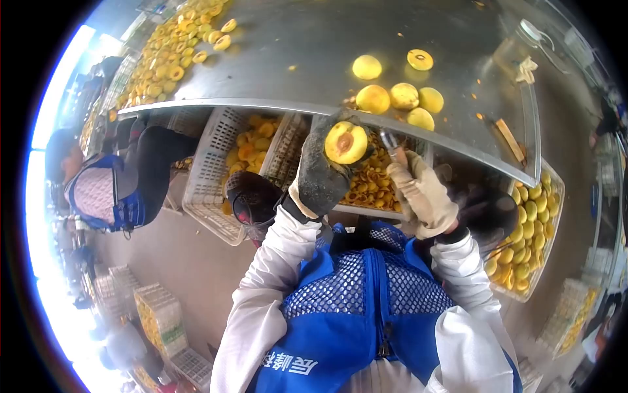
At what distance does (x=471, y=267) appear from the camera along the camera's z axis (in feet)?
0.819

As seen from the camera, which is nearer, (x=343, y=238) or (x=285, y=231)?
(x=285, y=231)

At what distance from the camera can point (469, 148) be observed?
1.063 feet

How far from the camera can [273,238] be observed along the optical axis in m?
0.301

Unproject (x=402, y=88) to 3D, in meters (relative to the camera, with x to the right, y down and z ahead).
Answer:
(0.151, -0.250, 0.368)

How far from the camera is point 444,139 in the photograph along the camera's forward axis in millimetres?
336

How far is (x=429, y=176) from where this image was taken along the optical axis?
261 mm

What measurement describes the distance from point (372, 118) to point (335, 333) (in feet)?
1.165

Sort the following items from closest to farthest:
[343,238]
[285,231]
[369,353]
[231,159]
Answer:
[369,353]
[285,231]
[343,238]
[231,159]

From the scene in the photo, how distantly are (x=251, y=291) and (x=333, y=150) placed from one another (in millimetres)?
253

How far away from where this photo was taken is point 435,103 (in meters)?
0.365

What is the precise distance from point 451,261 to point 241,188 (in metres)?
0.468

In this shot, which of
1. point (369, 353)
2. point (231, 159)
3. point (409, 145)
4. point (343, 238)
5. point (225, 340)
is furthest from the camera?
point (231, 159)

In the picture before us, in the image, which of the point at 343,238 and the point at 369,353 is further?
the point at 343,238

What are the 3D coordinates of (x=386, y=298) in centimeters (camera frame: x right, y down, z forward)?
(6.2, 11.0, 20.8)

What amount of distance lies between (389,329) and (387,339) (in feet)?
0.044

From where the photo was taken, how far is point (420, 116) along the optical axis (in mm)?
370

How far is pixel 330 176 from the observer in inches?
11.99

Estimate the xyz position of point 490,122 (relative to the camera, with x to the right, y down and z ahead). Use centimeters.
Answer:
(39.8, -20.4, 35.9)

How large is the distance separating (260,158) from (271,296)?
1.882 ft

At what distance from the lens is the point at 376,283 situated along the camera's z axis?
221 millimetres

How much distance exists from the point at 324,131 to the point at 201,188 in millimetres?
716

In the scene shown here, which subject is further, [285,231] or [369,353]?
[285,231]
